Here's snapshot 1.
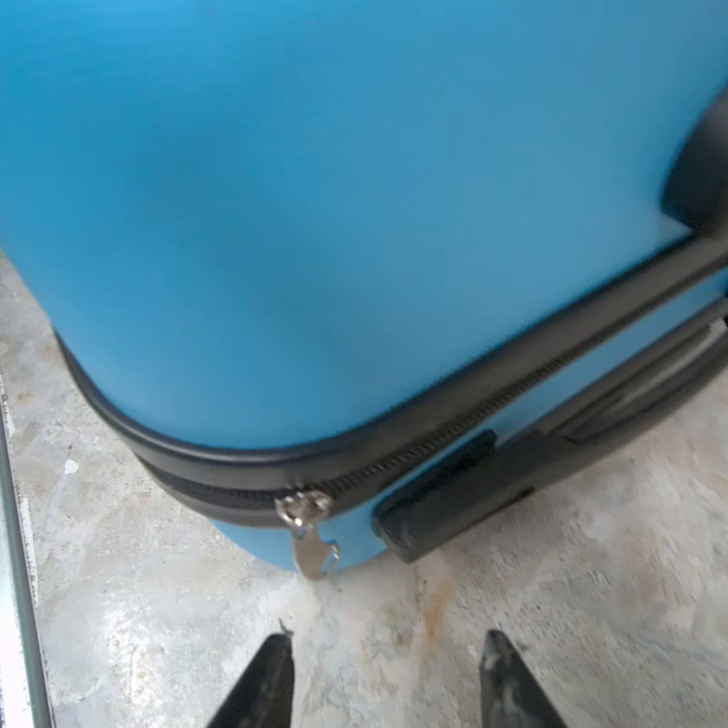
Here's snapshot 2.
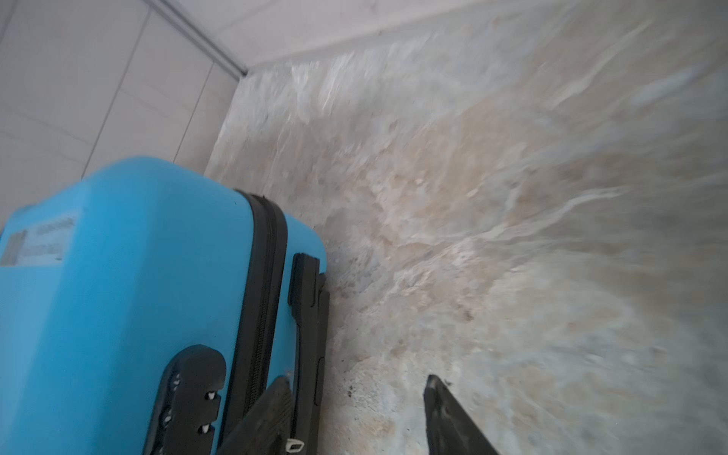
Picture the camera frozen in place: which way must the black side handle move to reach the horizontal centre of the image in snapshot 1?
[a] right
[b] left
[b] left
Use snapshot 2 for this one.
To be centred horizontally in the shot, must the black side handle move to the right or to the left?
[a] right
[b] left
[a] right
